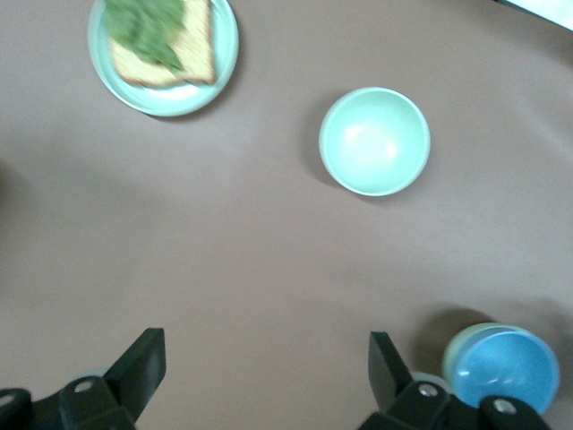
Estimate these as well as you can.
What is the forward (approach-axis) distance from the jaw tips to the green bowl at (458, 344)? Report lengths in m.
0.281

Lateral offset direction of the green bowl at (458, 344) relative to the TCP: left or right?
right

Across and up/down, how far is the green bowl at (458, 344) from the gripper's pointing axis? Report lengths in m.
0.234 to the right / 0.129 down

